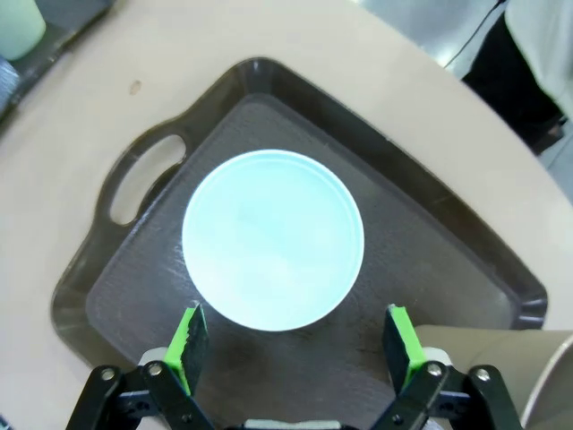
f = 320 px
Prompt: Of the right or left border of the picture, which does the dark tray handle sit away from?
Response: right

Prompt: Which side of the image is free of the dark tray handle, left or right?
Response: right

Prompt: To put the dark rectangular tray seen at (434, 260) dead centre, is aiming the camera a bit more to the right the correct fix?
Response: yes

